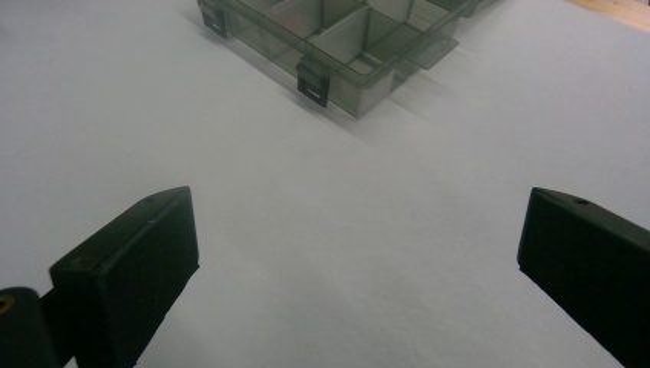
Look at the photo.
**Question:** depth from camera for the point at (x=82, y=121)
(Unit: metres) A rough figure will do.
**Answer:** ~0.24 metres

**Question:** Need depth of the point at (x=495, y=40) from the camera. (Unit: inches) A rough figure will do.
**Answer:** ~12 inches

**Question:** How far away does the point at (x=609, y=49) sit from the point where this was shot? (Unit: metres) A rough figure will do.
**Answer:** ~0.29 metres

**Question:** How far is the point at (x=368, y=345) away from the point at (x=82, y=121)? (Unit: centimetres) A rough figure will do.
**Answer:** ~24 centimetres

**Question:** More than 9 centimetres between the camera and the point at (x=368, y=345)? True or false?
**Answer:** True

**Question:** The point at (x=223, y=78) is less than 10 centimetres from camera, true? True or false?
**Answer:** False

